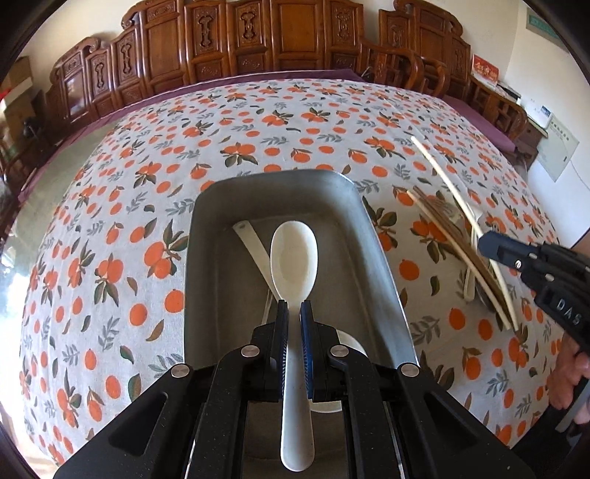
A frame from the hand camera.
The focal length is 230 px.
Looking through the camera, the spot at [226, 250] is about 19.4 cm away.
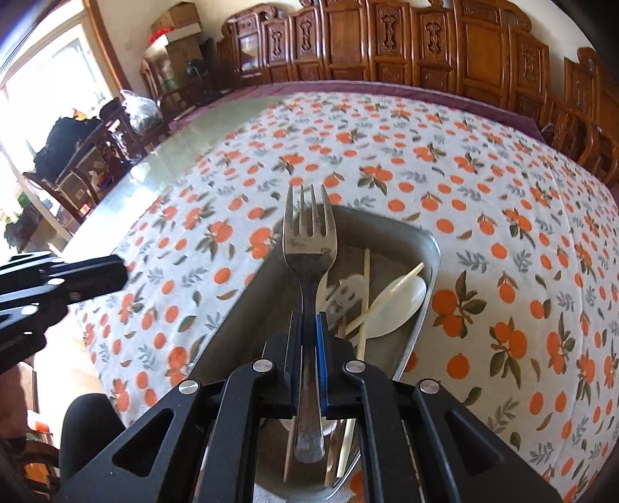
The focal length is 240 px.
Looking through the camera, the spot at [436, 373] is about 15.3 cm away.
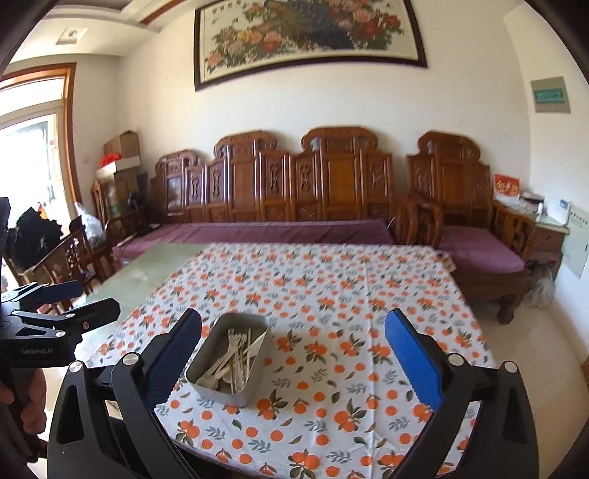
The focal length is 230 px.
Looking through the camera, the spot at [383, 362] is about 39.2 cm away.
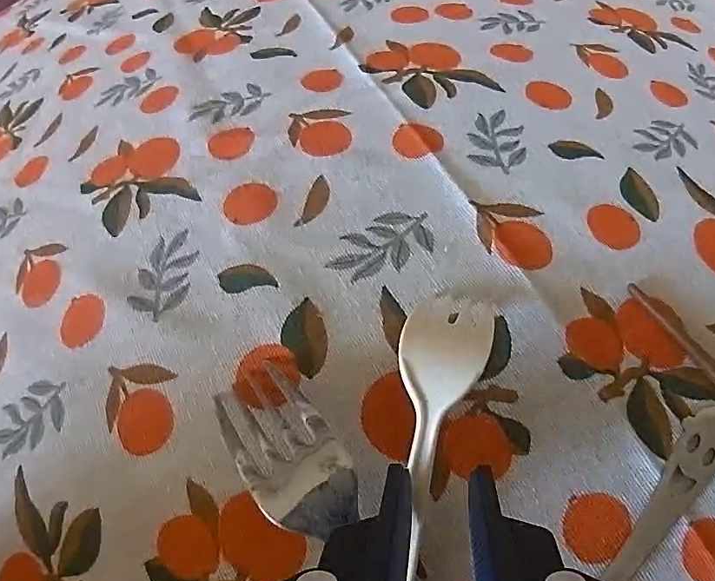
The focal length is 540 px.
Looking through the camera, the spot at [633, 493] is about 12.9 cm away.
